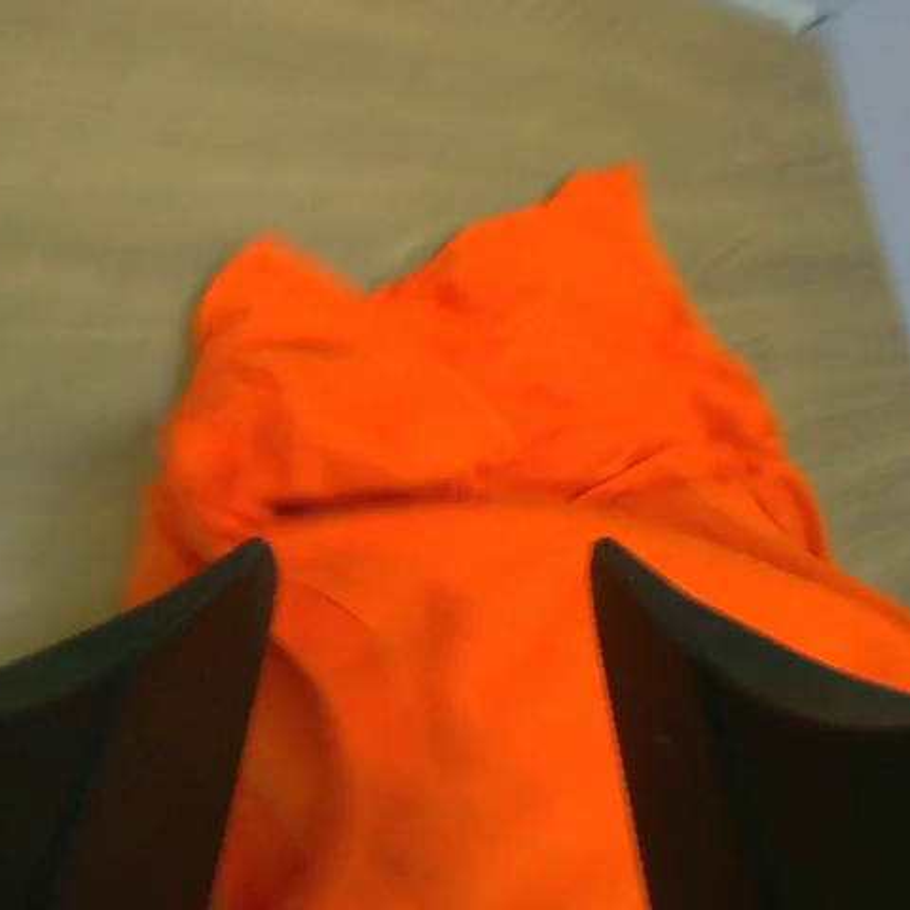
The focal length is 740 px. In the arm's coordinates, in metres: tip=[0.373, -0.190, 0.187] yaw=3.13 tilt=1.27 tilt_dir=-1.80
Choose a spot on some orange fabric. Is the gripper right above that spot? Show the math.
Orange fabric: pixel (431, 440)
Going straight down, the gripper lands at: (190, 621)
Offset right in the picture ≈ 0.091 m
Offset up in the picture ≈ 0.083 m
Picture right, in the arm's axes = (cos(yaw), sin(yaw)) = (cos(3.13), sin(3.13)) = (-1.000, 0.012)
Picture up, in the arm's axes = (-sin(yaw), cos(yaw)) = (-0.012, -1.000)
Move = offset right · picture right + offset up · picture up = 0.091 · (-1.000, 0.012) + 0.083 · (-0.012, -1.000) = (-0.092, -0.082) m
Goal = tip + move = (0.373, -0.190) + (-0.092, -0.082) = (0.281, -0.272) m
Length of the move = √((-0.092)² + (-0.082)²) = 0.123 m
Lined up (within 0.02 m)? 0.123 ≥ 0.02, so no
